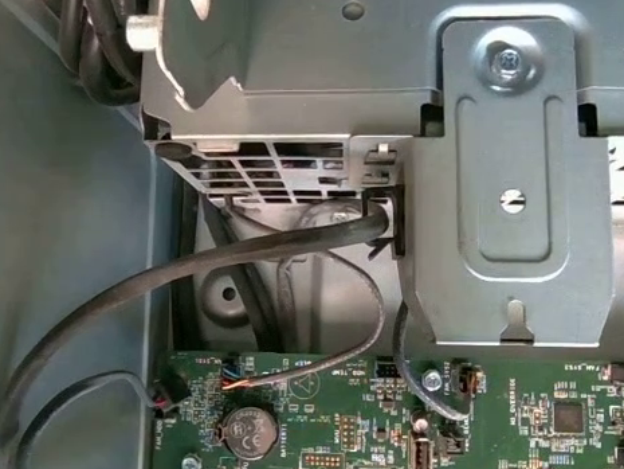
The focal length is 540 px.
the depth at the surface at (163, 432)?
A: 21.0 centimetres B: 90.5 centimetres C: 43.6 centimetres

A

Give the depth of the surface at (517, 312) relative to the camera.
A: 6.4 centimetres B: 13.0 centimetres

B

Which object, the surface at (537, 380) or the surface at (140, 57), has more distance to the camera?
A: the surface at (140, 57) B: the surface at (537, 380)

B

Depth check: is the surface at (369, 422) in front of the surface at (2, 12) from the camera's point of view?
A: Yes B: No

B

